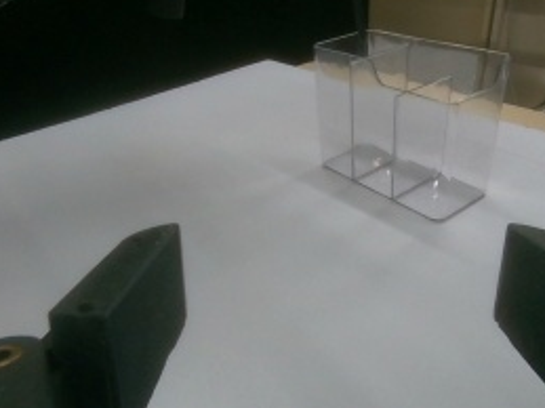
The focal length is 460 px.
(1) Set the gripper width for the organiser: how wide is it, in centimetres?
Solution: 13.3
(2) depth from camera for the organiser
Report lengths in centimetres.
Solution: 28.8
